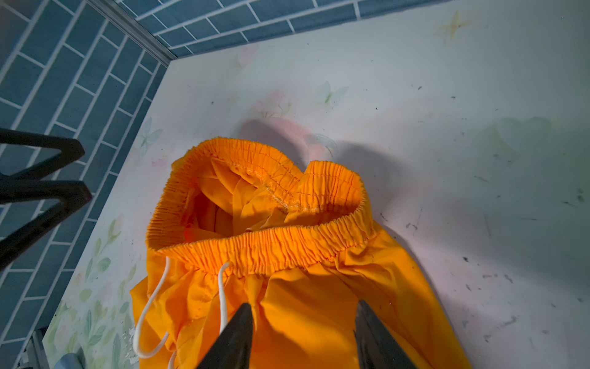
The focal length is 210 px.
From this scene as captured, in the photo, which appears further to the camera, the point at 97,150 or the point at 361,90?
the point at 97,150

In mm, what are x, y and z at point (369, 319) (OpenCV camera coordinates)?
(27, 46, 79)

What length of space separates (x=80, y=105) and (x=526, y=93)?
761 mm

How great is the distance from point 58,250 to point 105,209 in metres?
0.145

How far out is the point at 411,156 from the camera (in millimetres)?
212

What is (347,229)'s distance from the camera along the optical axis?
0.176 metres

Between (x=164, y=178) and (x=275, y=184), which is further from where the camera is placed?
(x=164, y=178)

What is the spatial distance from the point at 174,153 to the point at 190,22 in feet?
0.898

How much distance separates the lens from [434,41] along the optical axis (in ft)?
0.778

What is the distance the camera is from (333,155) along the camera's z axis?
10.00 inches

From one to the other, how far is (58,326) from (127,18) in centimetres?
66.4

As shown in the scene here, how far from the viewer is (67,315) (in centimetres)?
44.5

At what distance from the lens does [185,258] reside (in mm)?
229

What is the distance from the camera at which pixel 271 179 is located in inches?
9.75

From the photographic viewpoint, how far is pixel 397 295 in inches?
6.89

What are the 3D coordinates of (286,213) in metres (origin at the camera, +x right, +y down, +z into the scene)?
(-0.014, 0.025, 0.239)

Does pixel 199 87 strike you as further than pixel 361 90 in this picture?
Yes
